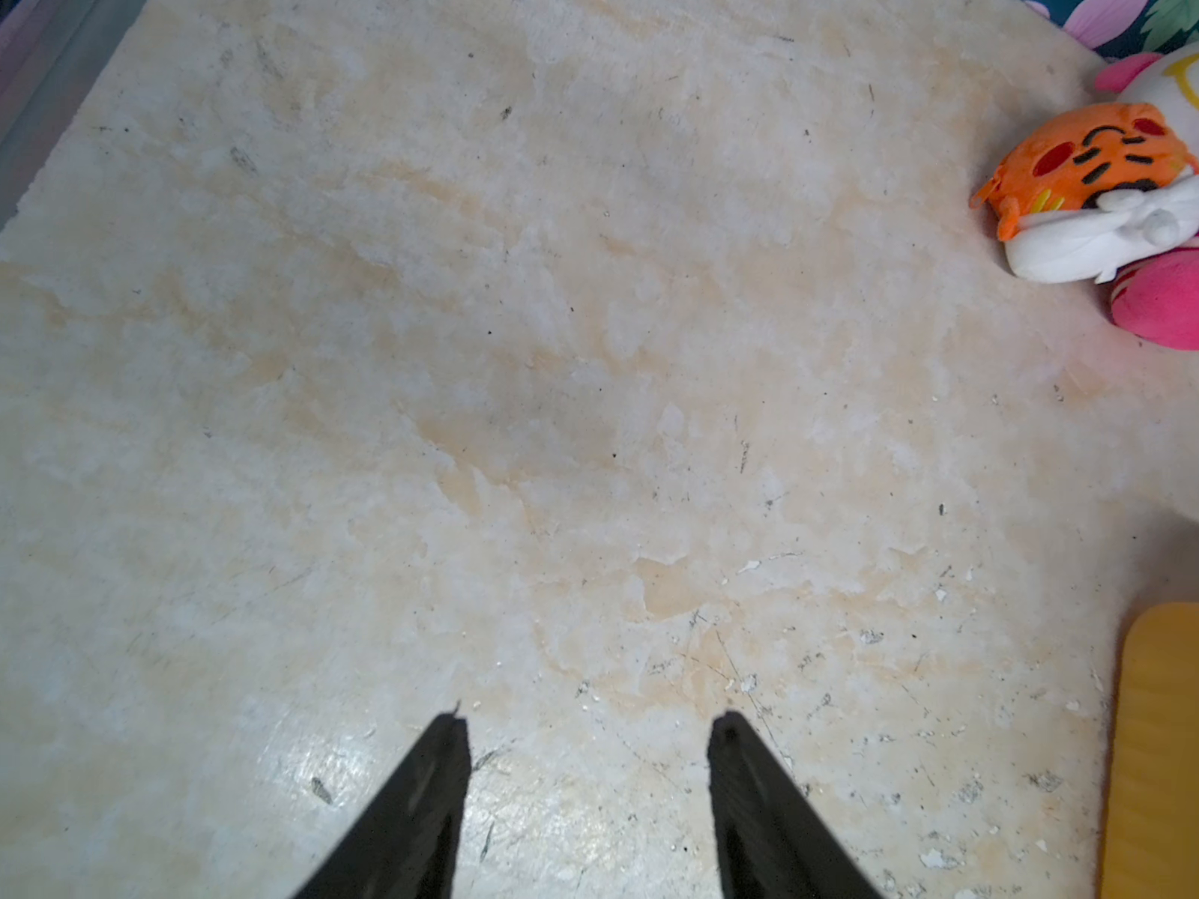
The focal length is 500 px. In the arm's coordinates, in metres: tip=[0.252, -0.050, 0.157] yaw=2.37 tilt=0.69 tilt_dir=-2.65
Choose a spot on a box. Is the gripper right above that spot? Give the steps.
Box: pixel (1184, 740)
Spot straight below the gripper: (524, 623)
Gap right in the picture ≈ 0.348 m
Gap up in the picture ≈ -0.064 m
Picture right, in the arm's axes = (cos(yaw), sin(yaw)) = (cos(2.37), sin(2.37)) = (-0.717, 0.697)
Picture up, in the arm's axes = (-sin(yaw), cos(yaw)) = (-0.697, -0.717)
Move = gap right × picture right + gap up × picture up = 0.348 × (-0.717, 0.697) + (-0.064) × (-0.697, -0.717) = (-0.205, 0.288) m
Goal = tip + move = (0.252, -0.050) + (-0.205, 0.288) = (0.047, 0.238) m
Length of the move = √((-0.205)² + 0.288²) = 0.354 m
Lined up (within 0.02 m)? 0.354 ≥ 0.02, so no
